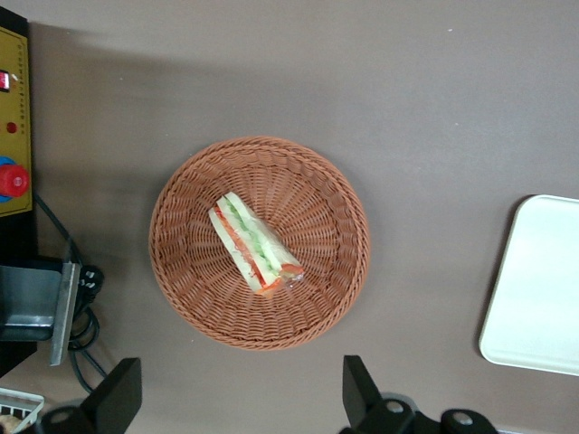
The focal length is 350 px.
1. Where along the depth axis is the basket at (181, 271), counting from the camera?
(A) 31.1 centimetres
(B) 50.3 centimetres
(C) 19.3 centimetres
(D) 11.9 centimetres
B
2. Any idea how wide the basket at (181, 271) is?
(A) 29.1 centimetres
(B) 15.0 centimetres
A
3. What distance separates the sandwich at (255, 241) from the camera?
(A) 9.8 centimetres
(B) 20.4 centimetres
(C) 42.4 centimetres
C
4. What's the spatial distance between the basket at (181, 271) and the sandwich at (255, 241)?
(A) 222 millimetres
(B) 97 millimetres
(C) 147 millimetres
C
